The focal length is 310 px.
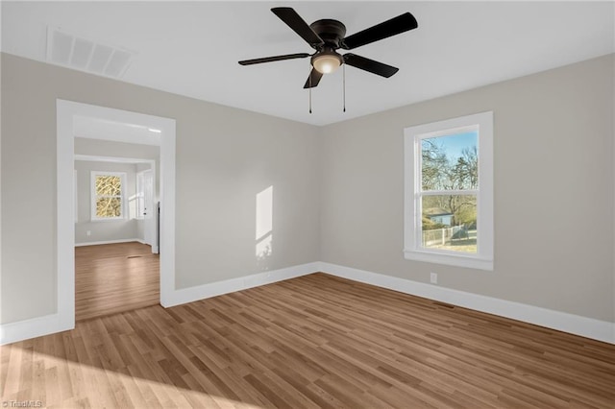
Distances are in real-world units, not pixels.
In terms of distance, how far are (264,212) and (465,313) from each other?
3040mm

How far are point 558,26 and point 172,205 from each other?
415 centimetres

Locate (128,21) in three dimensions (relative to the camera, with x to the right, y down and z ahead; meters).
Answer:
(-1.34, -1.37, 2.32)

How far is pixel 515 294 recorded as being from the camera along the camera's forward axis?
3436 millimetres

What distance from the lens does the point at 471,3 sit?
2123 millimetres

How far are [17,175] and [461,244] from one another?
15.9 feet

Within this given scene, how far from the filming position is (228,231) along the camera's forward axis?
444 centimetres

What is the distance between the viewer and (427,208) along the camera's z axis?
4312 mm

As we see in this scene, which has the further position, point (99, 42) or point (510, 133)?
point (510, 133)

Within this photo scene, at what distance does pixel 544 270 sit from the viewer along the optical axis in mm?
3252

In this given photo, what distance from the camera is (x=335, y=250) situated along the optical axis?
17.9 feet

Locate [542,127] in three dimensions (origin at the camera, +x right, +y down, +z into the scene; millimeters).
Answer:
(2449, -806, 3246)

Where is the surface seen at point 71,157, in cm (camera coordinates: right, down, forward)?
(-241, -48, 318)

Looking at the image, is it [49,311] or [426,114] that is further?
[426,114]

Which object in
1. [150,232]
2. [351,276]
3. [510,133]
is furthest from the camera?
[150,232]

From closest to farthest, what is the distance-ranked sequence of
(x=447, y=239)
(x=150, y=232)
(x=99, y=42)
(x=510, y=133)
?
1. (x=99, y=42)
2. (x=510, y=133)
3. (x=447, y=239)
4. (x=150, y=232)

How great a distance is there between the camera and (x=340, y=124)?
17.5 feet

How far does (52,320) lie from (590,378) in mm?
4680

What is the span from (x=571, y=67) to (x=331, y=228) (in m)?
3.75

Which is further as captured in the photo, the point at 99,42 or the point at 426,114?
the point at 426,114

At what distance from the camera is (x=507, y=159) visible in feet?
11.4

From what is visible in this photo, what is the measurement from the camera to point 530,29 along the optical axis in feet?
7.97

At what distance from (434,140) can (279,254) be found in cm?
290
